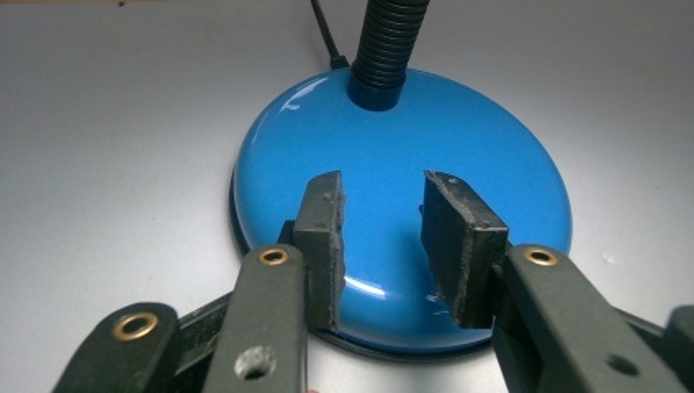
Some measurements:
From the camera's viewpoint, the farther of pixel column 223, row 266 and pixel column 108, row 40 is pixel column 108, row 40.
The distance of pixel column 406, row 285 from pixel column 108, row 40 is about 22.3cm.
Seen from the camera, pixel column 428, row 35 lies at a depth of 25.8cm.
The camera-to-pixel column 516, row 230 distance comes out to 13.0cm.
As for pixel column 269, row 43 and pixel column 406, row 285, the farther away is pixel column 269, row 43.
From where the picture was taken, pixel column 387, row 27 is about 13.3cm away.
